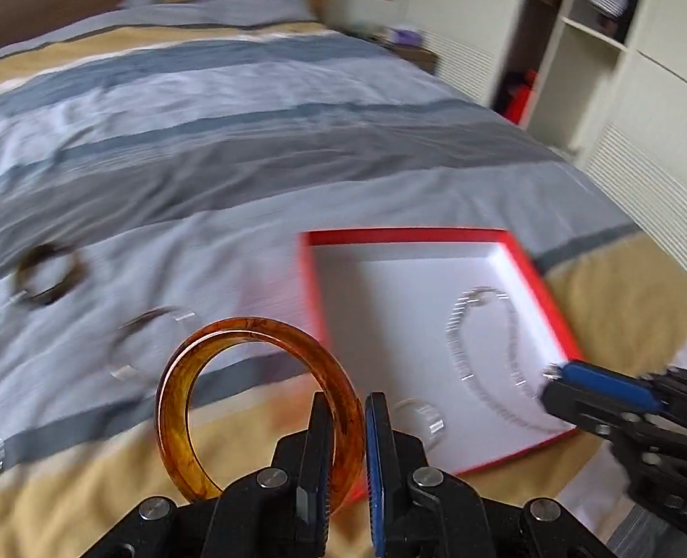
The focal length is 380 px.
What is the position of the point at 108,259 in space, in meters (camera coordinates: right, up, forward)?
(-0.220, 0.022, 0.308)

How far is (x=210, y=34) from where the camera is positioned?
1026mm

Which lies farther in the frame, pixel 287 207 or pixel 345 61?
pixel 345 61

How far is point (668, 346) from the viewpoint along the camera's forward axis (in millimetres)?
331

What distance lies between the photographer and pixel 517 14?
1.162 metres

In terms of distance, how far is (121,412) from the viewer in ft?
0.703

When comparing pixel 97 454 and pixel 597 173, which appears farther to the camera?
pixel 597 173

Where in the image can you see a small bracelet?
(421, 419)

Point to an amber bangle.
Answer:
(218, 373)

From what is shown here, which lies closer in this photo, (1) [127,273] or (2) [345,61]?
(1) [127,273]

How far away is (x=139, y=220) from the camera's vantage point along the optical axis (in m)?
0.349

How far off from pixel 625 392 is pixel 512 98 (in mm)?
1745

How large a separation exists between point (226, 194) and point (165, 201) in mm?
69

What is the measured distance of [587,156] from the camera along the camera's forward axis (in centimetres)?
113.2

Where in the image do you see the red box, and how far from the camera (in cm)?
[423,317], 31.4 cm

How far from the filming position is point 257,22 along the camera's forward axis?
3.851ft

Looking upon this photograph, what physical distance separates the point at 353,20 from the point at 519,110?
0.986 m

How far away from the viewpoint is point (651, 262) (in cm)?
44.3

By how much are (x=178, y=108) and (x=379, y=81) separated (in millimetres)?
452

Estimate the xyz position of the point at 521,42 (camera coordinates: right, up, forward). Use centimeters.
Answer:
(75.8, 104.3, 128.8)
